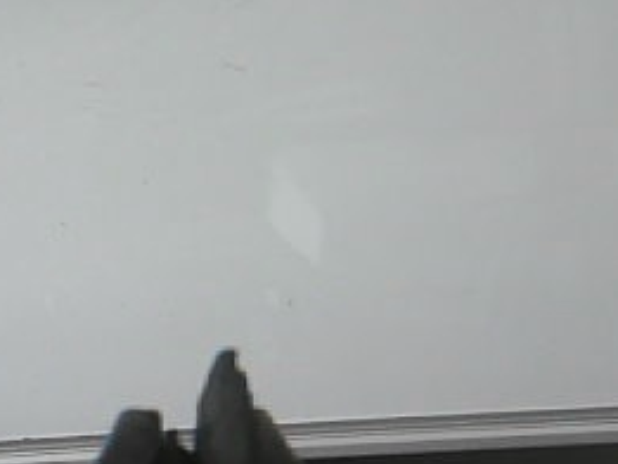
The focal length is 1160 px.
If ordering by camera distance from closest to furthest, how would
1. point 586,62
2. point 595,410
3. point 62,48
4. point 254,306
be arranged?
point 62,48 < point 586,62 < point 254,306 < point 595,410

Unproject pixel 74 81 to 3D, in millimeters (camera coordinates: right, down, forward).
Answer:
(-76, -49, 373)

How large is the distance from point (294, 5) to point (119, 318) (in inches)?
5.33

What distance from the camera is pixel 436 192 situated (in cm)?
41.1

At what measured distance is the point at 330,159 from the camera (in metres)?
0.400

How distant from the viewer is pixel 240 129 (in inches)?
15.33

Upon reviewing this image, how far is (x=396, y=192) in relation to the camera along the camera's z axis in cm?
40.9

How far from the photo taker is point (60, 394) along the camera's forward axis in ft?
1.449

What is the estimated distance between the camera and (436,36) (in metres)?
0.380

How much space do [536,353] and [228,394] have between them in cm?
35.3

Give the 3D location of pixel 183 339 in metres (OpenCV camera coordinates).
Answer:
(-0.047, 0.041, 0.434)

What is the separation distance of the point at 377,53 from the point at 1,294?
6.30 inches

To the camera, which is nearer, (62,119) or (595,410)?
(62,119)

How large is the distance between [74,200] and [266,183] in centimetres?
6.7

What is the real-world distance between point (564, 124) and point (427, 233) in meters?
0.060

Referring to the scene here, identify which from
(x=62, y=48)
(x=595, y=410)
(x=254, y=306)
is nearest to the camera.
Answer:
(x=62, y=48)

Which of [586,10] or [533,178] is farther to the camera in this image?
[533,178]

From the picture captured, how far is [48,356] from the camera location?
43.1 centimetres

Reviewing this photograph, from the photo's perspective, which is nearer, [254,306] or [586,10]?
[586,10]

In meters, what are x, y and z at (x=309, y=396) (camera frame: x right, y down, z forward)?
(0.000, 0.064, 0.456)

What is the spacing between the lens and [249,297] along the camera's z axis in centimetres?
42.7

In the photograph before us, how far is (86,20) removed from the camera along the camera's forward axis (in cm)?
36.3

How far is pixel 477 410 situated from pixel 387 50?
16.2cm
